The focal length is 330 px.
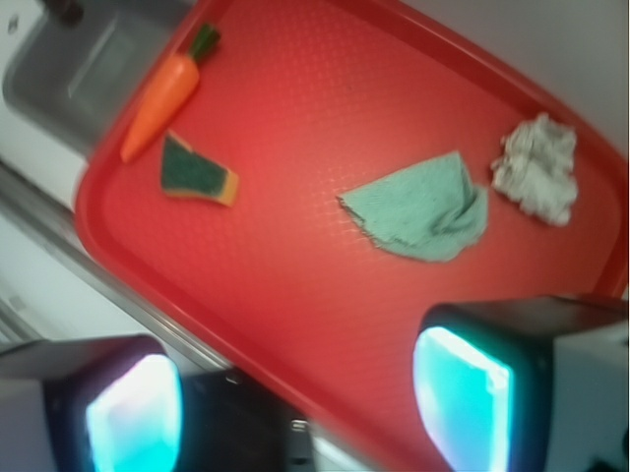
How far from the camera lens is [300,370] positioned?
0.813 ft

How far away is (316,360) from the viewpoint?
247mm

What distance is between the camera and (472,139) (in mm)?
247

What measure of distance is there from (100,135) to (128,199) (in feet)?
0.21

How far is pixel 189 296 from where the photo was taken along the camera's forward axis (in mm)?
255

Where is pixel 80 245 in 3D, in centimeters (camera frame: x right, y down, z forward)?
(-18.3, 0.4, 26.3)

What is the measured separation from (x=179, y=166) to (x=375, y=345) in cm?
19.5

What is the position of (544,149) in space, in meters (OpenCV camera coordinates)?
(0.184, -0.068, 0.231)

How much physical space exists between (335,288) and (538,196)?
0.17 metres

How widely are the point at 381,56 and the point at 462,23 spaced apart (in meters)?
0.07

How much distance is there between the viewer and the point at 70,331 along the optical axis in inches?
10.28

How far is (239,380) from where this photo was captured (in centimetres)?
23.9

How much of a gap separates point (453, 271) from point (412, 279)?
3.1 cm

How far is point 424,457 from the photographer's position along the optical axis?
0.783 ft

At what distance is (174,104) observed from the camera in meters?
0.25

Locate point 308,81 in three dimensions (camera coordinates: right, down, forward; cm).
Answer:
(0.8, -12.8, 25.7)

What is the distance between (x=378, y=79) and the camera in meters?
0.25

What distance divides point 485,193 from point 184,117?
0.791ft
